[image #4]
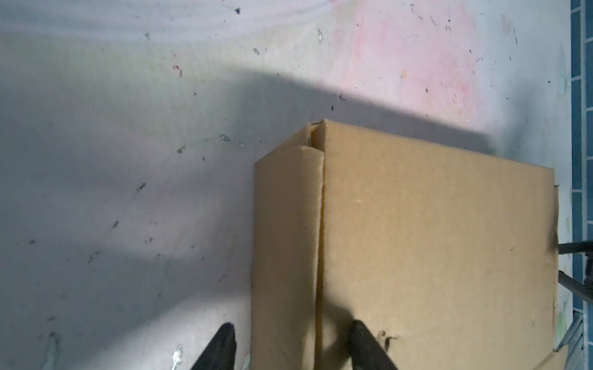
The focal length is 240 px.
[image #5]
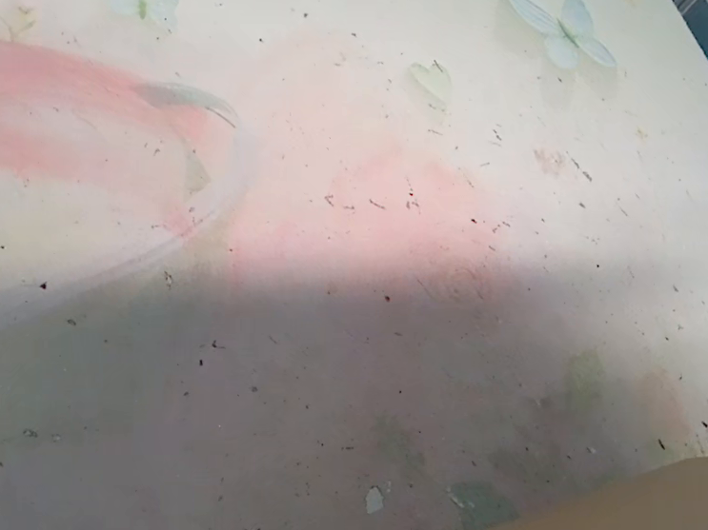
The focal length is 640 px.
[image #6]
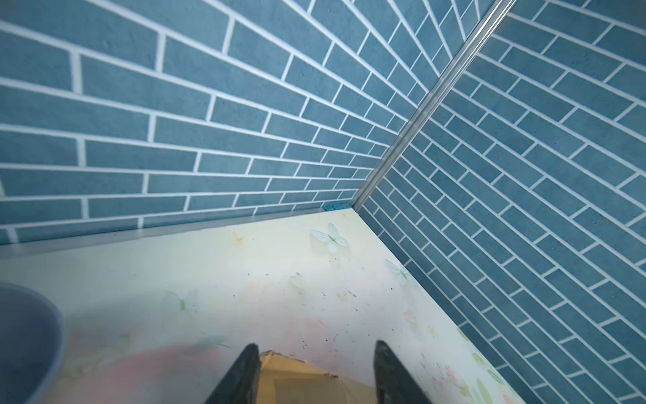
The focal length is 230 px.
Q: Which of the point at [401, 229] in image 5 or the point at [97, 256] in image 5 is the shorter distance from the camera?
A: point at [97, 256] in image 5
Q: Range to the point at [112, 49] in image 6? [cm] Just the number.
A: 21.6
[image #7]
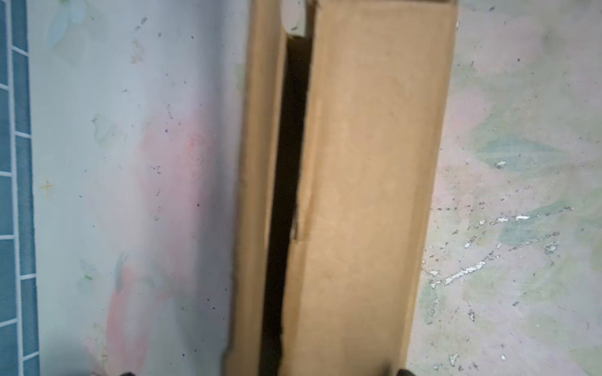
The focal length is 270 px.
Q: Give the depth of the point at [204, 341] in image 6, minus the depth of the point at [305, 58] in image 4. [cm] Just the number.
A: 14.3
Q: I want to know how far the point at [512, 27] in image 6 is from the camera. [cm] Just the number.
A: 53.9
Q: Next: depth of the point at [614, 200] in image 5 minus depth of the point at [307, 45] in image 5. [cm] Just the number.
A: 6.8
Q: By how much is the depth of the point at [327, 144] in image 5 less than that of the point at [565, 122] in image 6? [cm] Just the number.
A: 10.3
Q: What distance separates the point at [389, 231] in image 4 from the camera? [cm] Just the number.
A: 10.8
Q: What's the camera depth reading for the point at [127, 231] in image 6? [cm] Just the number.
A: 36.2
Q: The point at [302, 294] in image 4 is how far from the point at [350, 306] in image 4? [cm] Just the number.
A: 2.2
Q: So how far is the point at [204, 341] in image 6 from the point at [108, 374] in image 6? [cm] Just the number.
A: 9.3
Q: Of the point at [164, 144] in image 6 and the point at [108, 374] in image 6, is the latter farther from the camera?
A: no
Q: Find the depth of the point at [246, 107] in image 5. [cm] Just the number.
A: 38.2
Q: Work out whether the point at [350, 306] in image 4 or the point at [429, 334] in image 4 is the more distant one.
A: point at [429, 334] in image 4
